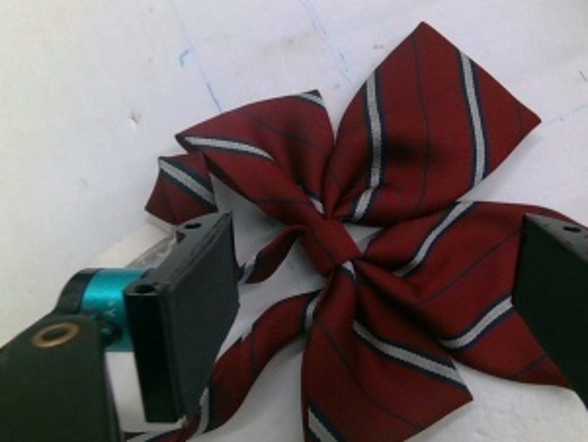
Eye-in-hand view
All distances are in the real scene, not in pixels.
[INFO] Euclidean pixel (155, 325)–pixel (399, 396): 95 millimetres
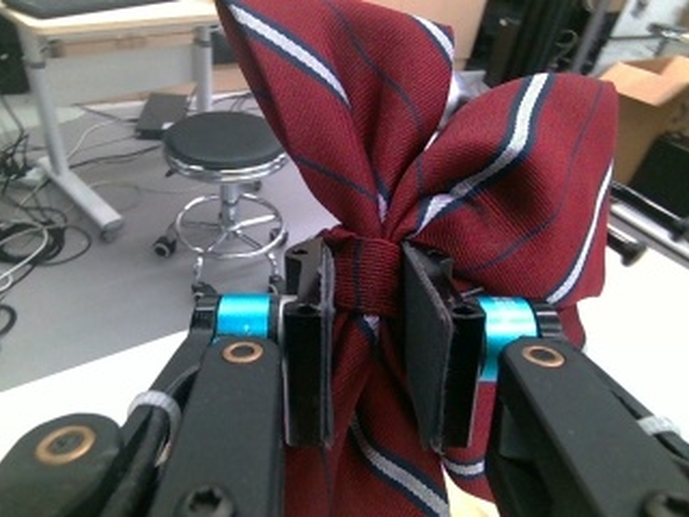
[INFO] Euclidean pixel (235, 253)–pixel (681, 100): 1756 millimetres
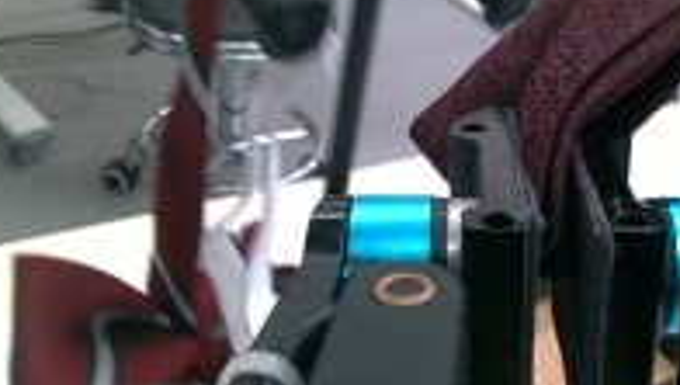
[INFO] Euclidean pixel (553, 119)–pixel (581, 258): 18 millimetres
